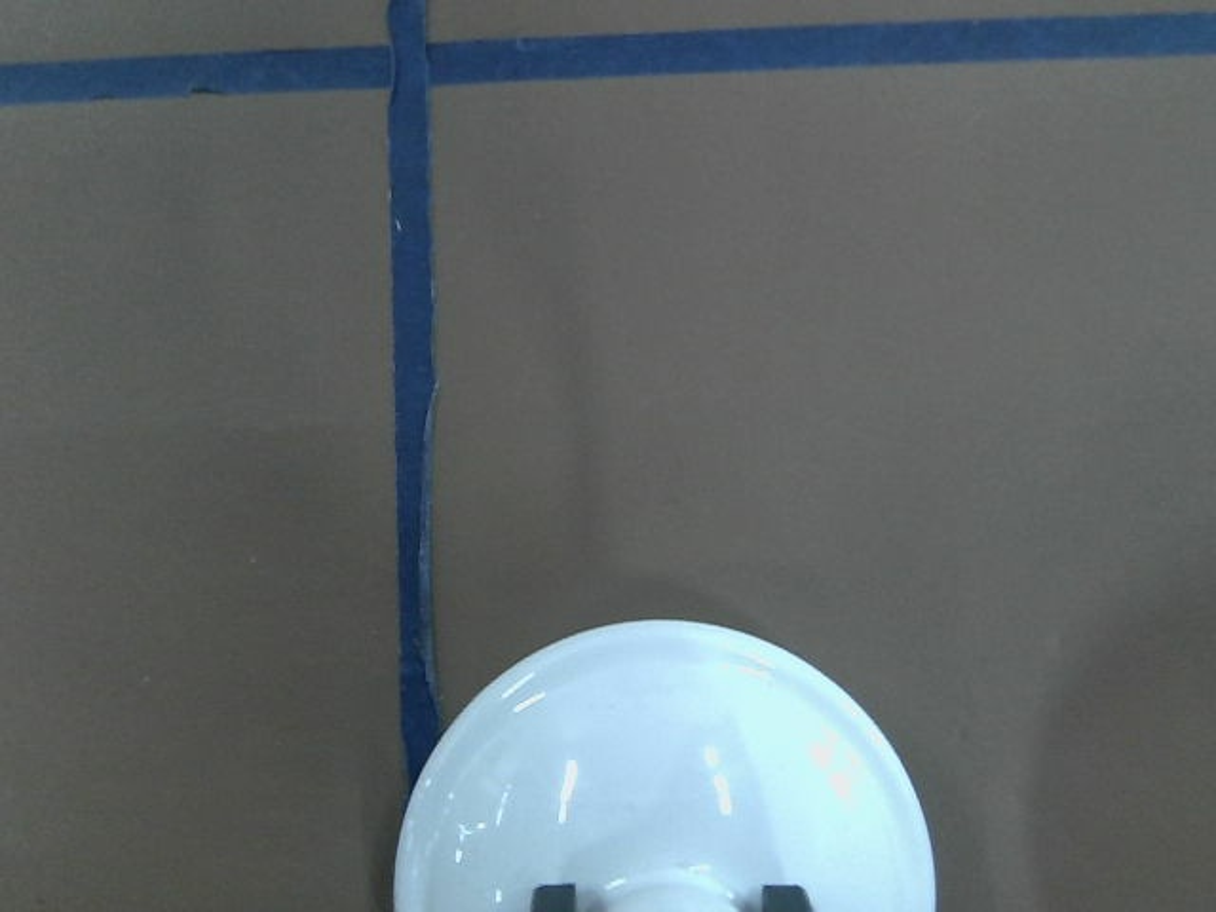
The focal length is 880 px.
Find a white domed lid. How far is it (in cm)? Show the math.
Position in the image: (648, 764)
Edges: (426, 766), (901, 766)
Size in the image = 901 − 426 = 475 px
Actual size ≈ 10.2 cm
Depth = focal length × actual size / size in the image = 880 × 10.2 / 475 = 18.9 cm
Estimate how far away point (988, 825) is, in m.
0.195
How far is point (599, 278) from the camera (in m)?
0.198
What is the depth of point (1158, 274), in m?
0.197
